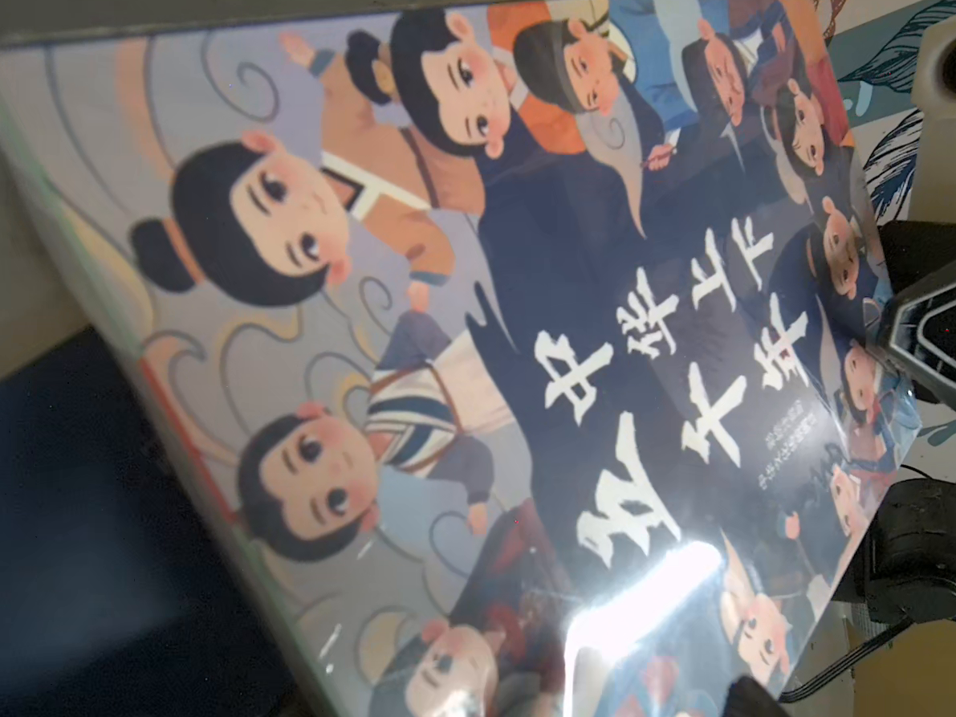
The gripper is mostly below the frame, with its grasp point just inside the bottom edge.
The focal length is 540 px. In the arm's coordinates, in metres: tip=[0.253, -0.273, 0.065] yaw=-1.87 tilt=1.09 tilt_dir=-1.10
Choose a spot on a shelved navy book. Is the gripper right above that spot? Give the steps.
Shelved navy book: pixel (19, 671)
Where the gripper would land: (517, 707)
Offset right in the picture ≈ -0.058 m
Offset up in the picture ≈ 0.011 m
Picture right, in the arm's axes = (cos(yaw), sin(yaw)) = (cos(-1.87), sin(-1.87)) = (-0.295, -0.956)
Picture up, in the arm's axes = (-sin(yaw), cos(yaw)) = (0.956, -0.295)
Move = offset right × picture right + offset up × picture up = -0.058 × (-0.295, -0.956) + 0.011 × (0.956, -0.295) = (0.028, 0.052) m
New position = tip + move = (0.253, -0.273) + (0.028, 0.052) = (0.281, -0.221) m
Length of the move = √(0.028² + 0.052²) = 0.059 m
Lined up (within 0.02 m)? 0.059 ≥ 0.02, so no
